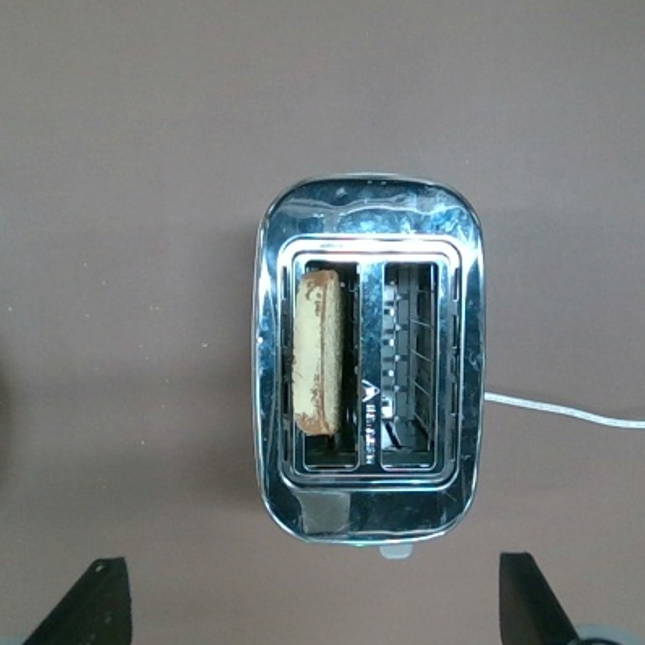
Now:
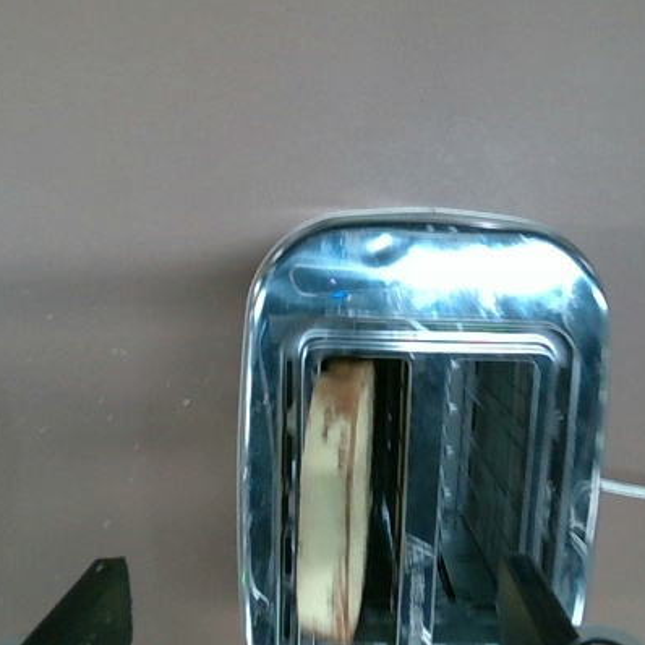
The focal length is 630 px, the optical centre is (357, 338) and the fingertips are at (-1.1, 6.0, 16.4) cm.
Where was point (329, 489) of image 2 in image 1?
[312, 323]
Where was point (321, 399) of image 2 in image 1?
[305, 279]
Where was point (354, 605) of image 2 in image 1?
[330, 406]
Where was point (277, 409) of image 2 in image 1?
[277, 296]
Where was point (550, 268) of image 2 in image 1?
[443, 203]
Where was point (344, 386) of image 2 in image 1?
[319, 274]
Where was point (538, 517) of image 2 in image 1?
[446, 365]
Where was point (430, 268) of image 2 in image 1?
[370, 204]
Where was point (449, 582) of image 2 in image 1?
[396, 439]
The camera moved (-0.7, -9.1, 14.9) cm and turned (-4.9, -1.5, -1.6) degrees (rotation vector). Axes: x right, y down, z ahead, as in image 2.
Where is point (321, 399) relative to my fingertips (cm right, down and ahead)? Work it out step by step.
Same point in image 1: (305, 279)
Lens distortion: small
Corrected for the turn = (305, 279) rotated by (4.9, 1.5, 1.6) degrees = (324, 223)
Parallax in y = 223 - 399 = -176 px
Pixels from centre = 223 - 338 = -115 px
Depth = (focal length * move down - pixels from centre * move ahead) / parallax = (630 * (-9.1) - (-115) * 14.9) / (-176) = (-5733 - (-1713.5)) / (-176) = -4019.5 / (-176) = 22.8 cm
Right of the camera = (x - centre x) * depth / focal length = (321 - 357) * 22.8 / 630 = -1.3 cm
Down from the camera = (y - centre y) * depth / focal length = (399 - 338) * 22.8 / 630 = 2.2 cm
From the fingertips = (right, down, depth) - fingertips = (-1.3, 2.2, 22.8) - (-1.1, 6.0, 16.4) = (-0.2, -3.8, 6.4) cm
Between the fingers? no
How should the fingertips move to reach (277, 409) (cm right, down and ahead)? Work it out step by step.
Same point in image 1: (277, 296)
Lens distortion: small
Corrected for the turn = (277, 296) rotated by (4.9, 1.5, 1.6) degrees = (295, 240)
Parallax in y = 240 - 409 = -169 px
Pixels from centre = 240 - 338 = -98 px
Depth = (focal length * move down - pixels from centre * move ahead) / parallax = (630 * (-9.1) - (-98) * 14.9) / (-169) = (-5733 - (-1460.2)) / (-169) = -4272.8 / (-169) = 25.3 cm
Right of the camera = (x - centre x) * depth / focal length = (277 - 357) * 25.3 / 630 = -3.2 cm
Down from the camera = (y - centre y) * depth / focal length = (409 - 338) * 25.3 / 630 = 2.9 cm
From the fingertips = (right, down, depth) - fingertips = (-3.2, 2.9, 25.3) - (-1.1, 6.0, 16.4) = (-2.1, -3.1, 8.9) cm
Between the fingers? no
